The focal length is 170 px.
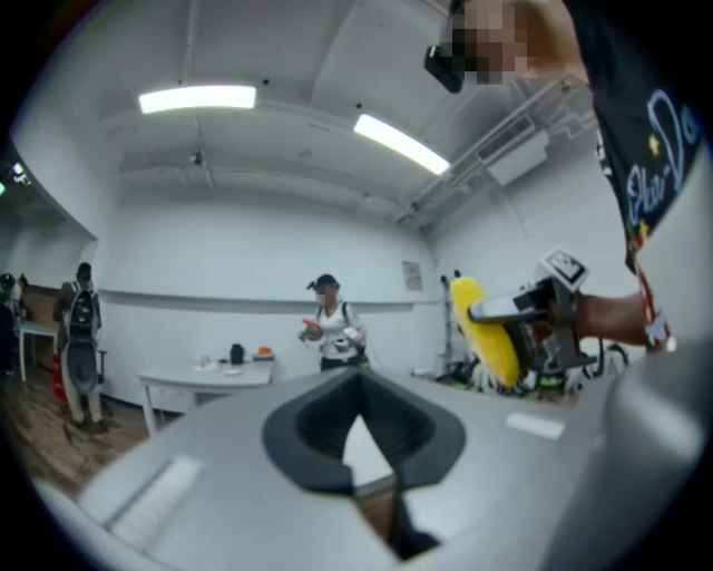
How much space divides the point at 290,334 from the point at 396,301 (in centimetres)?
164.1

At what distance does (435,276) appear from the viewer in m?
3.24

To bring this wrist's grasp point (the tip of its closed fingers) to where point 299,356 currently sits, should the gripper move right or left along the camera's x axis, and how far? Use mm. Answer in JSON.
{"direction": "left", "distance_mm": 730}

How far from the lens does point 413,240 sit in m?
3.23

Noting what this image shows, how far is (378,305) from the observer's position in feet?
8.40

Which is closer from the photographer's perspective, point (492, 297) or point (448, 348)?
point (492, 297)

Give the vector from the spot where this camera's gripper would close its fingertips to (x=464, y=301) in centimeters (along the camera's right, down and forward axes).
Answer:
(13.3, -3.2, 9.2)

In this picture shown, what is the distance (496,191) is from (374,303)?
277.0 centimetres

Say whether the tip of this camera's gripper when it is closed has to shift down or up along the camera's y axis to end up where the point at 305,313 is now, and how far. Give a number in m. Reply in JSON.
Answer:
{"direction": "down", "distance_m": 0.314}

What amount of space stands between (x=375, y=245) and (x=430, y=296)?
1405mm

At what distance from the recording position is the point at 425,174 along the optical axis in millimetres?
2283

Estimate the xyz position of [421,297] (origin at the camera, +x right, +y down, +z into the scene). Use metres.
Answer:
(1.149, 0.214, 2.921)

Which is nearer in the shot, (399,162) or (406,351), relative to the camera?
(399,162)

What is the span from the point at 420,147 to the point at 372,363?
2.75 metres

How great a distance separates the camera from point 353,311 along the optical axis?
1.43 metres

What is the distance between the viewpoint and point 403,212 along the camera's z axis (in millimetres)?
2715

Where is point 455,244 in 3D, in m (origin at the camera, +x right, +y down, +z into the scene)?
(1.833, -0.767, 2.877)

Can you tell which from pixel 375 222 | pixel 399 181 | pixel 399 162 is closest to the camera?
pixel 399 162

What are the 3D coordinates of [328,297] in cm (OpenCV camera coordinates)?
(-24.8, 9.9, 138.2)

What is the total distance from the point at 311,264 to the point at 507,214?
3.05 metres

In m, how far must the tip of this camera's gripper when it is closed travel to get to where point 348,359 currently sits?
1.39

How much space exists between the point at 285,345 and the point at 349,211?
2273mm

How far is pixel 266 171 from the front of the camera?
1.75 m

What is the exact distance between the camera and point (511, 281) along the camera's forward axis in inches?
77.08

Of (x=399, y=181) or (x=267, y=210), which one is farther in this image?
(x=399, y=181)

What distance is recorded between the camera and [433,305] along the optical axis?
3040 mm

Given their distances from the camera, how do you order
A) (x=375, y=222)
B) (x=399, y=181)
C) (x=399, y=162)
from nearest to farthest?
(x=399, y=162) < (x=399, y=181) < (x=375, y=222)
